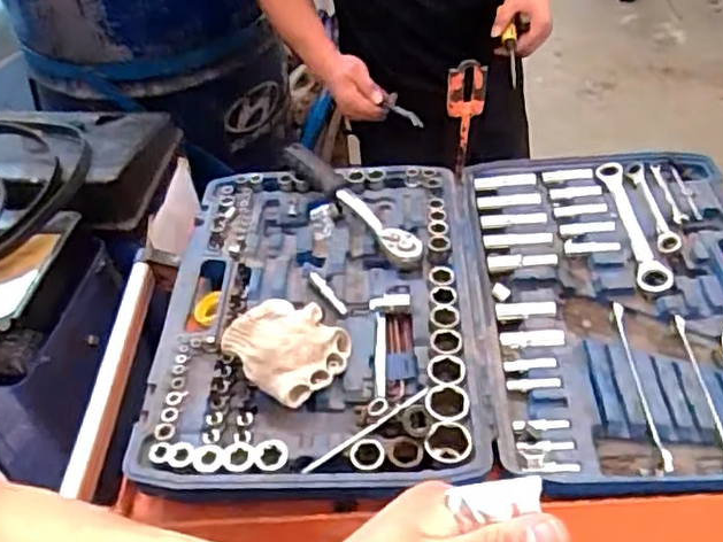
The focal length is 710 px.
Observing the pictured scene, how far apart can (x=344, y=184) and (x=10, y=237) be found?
536 mm

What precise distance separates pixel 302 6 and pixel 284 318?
2.300 ft

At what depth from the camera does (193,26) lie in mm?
1420

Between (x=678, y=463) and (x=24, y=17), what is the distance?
4.658ft

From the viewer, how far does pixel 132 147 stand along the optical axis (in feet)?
4.215

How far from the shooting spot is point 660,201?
0.863 m

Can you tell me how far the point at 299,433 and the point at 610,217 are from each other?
0.451m

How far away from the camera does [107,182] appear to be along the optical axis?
1.171 meters

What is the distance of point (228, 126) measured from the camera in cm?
158.5

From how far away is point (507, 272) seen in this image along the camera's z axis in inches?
32.32

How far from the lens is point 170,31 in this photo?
1414 mm

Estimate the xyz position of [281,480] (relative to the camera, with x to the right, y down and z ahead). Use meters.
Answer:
(-0.070, 0.184, 0.634)

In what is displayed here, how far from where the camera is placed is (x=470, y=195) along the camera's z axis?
92.7 cm

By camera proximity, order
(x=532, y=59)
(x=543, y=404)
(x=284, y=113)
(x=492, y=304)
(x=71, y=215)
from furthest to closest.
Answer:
(x=532, y=59), (x=284, y=113), (x=71, y=215), (x=492, y=304), (x=543, y=404)

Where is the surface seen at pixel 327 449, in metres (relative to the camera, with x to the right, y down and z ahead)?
(-0.032, 0.167, 0.675)

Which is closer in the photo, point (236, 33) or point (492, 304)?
point (492, 304)

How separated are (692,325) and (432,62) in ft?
2.435

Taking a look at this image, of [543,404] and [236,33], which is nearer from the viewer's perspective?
[543,404]

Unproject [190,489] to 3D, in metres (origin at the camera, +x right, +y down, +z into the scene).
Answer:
(-0.150, 0.192, 0.638)

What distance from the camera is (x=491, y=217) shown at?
874 mm

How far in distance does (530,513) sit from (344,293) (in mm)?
510

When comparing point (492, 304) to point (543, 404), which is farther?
point (492, 304)

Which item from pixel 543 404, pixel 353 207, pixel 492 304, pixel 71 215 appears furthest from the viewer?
pixel 71 215
